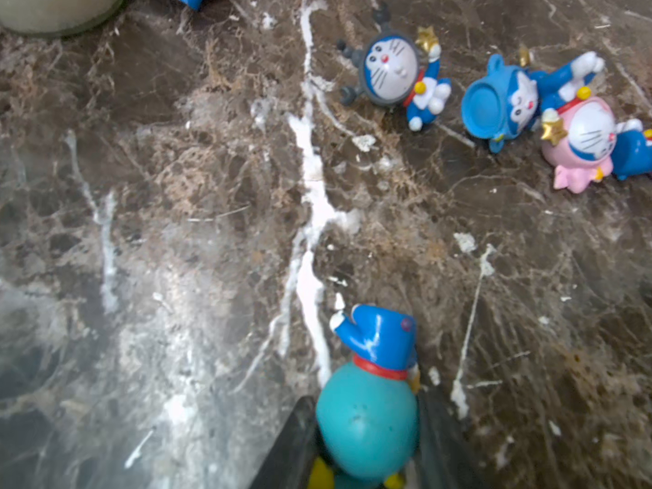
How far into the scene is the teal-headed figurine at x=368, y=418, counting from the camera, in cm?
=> The distance between the lens and the teal-headed figurine at x=368, y=418 is 7.8 centimetres.
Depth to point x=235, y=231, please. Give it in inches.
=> From the viewpoint of this photo, point x=235, y=231 is 5.1 inches away.
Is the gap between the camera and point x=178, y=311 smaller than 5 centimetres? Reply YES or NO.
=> NO.
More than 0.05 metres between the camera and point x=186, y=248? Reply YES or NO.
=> YES.
